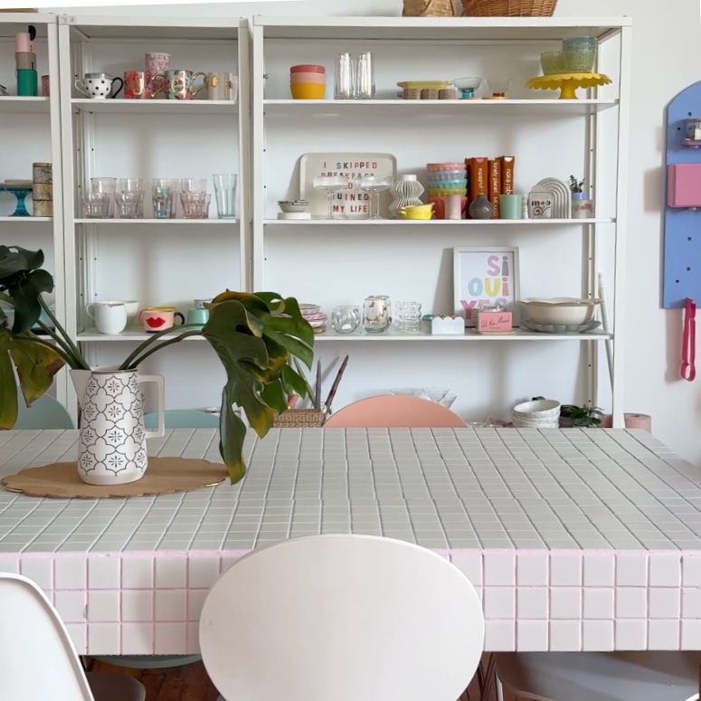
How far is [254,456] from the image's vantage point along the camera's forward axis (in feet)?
6.23

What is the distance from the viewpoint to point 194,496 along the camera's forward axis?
1603mm

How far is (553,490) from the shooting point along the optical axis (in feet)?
5.33

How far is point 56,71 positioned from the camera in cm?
298

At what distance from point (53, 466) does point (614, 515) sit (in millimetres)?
1037

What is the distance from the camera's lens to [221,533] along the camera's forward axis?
139 centimetres

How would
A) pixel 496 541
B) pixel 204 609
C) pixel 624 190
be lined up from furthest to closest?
pixel 624 190, pixel 496 541, pixel 204 609

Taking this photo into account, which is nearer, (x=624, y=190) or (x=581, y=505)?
(x=581, y=505)

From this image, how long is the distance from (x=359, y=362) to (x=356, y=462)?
5.33 ft

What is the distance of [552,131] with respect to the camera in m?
3.37

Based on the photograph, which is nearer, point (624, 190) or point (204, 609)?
point (204, 609)

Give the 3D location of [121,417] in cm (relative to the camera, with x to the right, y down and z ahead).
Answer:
(-40, 12, 164)

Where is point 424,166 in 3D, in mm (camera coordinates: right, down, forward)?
(270, -668, 3379)

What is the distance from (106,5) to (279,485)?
231 cm

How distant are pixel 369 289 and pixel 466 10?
102cm

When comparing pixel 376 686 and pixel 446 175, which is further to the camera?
pixel 446 175

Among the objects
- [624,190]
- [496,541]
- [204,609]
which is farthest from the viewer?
[624,190]

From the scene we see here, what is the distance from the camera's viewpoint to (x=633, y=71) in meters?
3.34

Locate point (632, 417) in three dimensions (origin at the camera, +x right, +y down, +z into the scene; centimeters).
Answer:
(100, 24, 329)

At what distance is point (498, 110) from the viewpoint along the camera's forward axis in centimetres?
327

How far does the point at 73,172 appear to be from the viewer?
305 cm

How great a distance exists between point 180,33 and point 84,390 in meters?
1.85

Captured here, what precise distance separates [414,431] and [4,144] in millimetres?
2033
